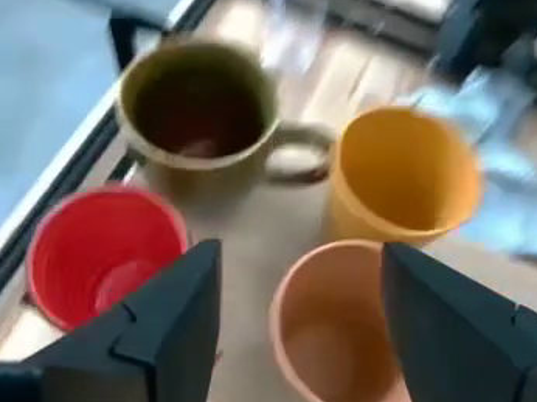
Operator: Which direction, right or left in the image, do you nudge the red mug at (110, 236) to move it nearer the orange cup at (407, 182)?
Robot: right
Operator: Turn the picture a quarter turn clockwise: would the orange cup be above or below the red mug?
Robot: below
